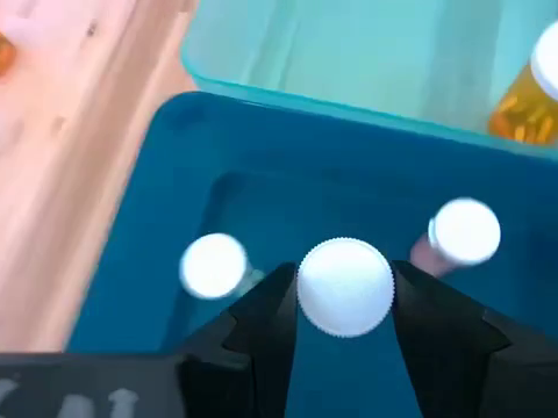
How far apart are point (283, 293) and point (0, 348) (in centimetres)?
21.8

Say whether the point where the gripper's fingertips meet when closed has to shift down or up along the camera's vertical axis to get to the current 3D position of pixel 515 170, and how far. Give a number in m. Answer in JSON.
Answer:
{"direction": "up", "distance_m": 0.038}

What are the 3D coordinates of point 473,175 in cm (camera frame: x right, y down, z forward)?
(9.3, -1.6, 17.4)

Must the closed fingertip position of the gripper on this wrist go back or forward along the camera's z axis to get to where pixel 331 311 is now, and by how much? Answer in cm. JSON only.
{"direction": "back", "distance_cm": 1.9}

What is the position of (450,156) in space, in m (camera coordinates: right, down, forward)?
(0.078, -0.024, 0.165)

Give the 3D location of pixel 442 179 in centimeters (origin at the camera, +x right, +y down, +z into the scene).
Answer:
(8.2, -1.5, 18.4)

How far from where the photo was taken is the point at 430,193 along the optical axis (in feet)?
0.650

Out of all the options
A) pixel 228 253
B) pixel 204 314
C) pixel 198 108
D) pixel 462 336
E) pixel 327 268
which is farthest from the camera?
pixel 204 314

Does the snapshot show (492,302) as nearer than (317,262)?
No

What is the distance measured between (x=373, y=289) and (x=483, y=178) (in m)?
0.118

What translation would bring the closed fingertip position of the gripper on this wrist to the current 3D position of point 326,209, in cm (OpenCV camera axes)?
(0.9, -2.0, 11.0)

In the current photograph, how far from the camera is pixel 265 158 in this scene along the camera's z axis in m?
0.216

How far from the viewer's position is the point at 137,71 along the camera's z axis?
0.263 metres

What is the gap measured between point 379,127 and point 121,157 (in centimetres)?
16.6

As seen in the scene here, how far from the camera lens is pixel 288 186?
22.5cm

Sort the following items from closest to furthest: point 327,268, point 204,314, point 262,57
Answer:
point 327,268 → point 204,314 → point 262,57

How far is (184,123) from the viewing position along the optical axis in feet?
0.615

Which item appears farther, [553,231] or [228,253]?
[553,231]

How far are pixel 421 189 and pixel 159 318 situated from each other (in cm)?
15.6

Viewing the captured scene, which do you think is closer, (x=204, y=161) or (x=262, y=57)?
(x=204, y=161)

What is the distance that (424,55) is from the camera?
0.239 m

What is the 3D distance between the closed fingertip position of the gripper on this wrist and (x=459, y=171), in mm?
102

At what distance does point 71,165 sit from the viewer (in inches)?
9.77

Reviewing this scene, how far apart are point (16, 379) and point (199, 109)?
158mm

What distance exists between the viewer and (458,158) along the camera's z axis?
0.540 ft

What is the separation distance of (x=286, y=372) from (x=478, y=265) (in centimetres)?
15.7

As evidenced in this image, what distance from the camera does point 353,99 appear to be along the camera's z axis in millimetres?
236
